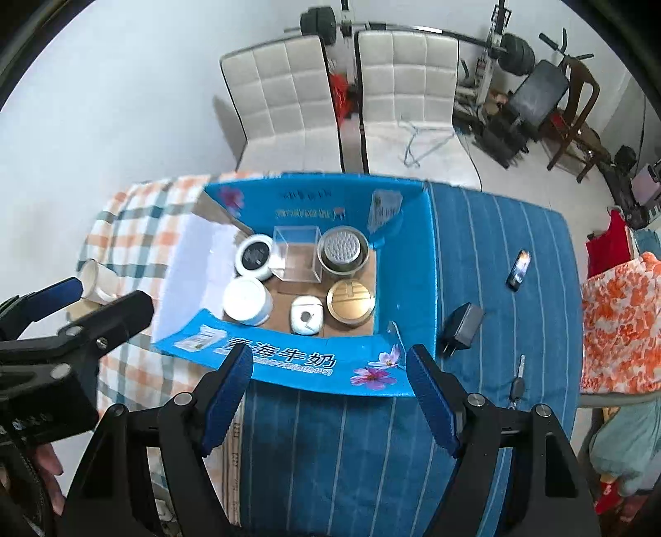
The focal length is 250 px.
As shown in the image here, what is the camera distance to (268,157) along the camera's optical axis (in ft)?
3.05

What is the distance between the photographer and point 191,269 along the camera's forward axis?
34.7 cm

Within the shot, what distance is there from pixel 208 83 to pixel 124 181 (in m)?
0.60

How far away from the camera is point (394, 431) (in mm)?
308

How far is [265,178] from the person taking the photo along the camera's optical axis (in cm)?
33.4

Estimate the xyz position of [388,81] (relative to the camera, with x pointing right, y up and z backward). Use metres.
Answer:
(0.232, 0.753, -0.737)

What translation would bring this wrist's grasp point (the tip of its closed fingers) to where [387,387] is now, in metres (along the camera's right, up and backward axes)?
(0.058, -0.071, -0.105)

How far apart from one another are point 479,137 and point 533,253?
1.49 meters

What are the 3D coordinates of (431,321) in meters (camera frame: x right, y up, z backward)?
(0.106, -0.043, -0.246)

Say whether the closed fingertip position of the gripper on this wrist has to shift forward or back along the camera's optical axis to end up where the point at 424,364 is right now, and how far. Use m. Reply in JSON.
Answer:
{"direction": "back", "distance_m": 0.030}

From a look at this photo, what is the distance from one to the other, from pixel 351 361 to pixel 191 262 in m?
0.27

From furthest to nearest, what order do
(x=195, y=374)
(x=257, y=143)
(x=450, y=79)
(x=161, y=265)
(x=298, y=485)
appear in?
(x=257, y=143)
(x=450, y=79)
(x=161, y=265)
(x=195, y=374)
(x=298, y=485)

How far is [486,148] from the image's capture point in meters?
1.31

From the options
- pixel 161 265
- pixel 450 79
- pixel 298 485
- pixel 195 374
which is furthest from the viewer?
pixel 450 79

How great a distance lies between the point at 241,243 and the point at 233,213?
2.15 inches

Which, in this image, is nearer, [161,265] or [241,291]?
[241,291]

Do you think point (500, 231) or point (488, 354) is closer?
point (488, 354)

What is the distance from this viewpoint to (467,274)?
364 millimetres

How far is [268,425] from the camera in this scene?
0.33 meters

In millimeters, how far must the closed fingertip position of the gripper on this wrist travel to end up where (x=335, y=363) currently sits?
175

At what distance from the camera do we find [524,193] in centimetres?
120.0

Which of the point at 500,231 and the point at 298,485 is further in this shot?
the point at 500,231

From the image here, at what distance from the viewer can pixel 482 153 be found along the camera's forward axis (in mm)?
1326

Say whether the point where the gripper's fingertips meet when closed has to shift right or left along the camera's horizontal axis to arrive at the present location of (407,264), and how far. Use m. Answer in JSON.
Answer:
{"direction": "right", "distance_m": 0.099}

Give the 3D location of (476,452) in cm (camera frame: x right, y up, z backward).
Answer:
(4.3, -5.0, -5.2)

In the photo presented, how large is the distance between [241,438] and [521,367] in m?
0.46

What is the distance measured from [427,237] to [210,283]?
32.8cm
